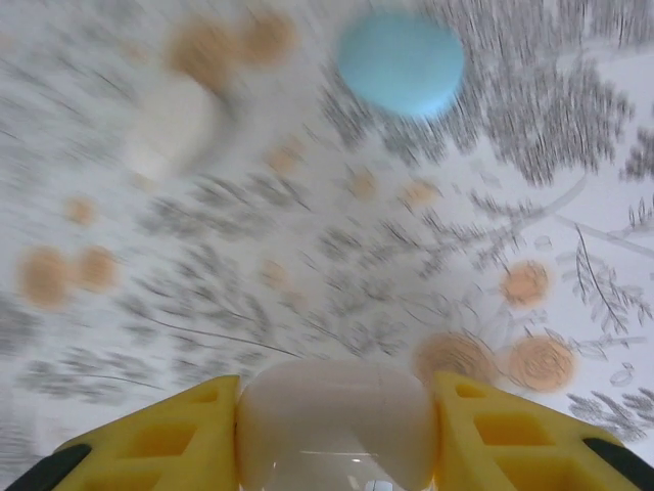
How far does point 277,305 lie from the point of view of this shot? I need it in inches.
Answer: about 8.7 inches
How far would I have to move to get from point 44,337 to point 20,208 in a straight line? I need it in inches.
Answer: about 3.4 inches
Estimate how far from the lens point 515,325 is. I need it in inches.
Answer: about 7.6 inches
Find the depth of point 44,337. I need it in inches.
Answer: about 10.3 inches
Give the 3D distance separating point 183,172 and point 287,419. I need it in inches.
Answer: about 7.0 inches
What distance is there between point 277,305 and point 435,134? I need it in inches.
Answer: about 4.8 inches
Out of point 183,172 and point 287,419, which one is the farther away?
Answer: point 183,172
